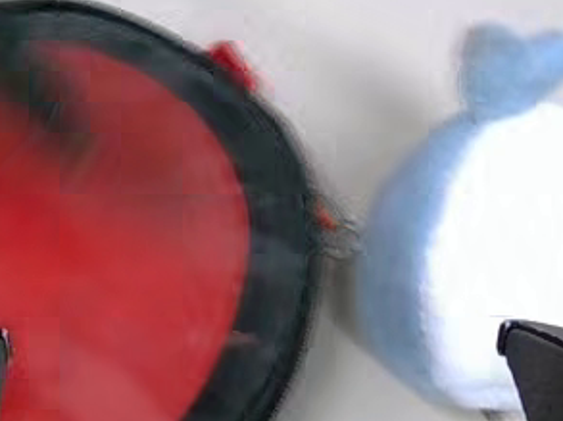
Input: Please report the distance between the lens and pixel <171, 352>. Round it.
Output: 8 inches
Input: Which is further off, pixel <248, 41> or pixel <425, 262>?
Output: pixel <248, 41>
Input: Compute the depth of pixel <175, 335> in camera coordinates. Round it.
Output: 8 inches
